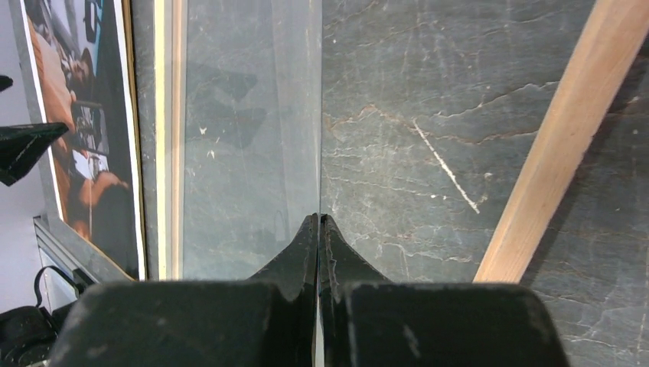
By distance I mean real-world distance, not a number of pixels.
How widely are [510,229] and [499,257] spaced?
0.02 meters

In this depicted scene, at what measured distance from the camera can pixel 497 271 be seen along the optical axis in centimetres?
19.4

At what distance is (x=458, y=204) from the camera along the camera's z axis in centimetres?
20.2

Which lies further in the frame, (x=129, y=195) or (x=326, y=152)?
(x=129, y=195)

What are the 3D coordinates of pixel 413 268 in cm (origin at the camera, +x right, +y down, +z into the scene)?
(6.3, 5.8, 22.9)

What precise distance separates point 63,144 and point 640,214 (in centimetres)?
68.6

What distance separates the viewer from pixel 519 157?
17.8 centimetres

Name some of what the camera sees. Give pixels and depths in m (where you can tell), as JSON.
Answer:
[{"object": "wood strip", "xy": [566, 130], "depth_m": 0.162}, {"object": "clear pane", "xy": [252, 114]}]

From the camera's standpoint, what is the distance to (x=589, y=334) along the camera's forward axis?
17.8 cm

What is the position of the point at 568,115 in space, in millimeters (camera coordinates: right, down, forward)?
(120, -34, 160)

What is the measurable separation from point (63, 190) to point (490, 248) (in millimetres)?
677

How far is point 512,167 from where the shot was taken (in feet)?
0.59

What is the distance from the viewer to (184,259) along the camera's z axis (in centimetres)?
39.9

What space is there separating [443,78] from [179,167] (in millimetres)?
287

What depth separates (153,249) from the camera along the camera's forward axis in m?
0.44

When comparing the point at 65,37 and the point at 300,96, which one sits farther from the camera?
the point at 65,37

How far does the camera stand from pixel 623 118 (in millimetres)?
151

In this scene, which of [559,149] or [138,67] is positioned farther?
[138,67]
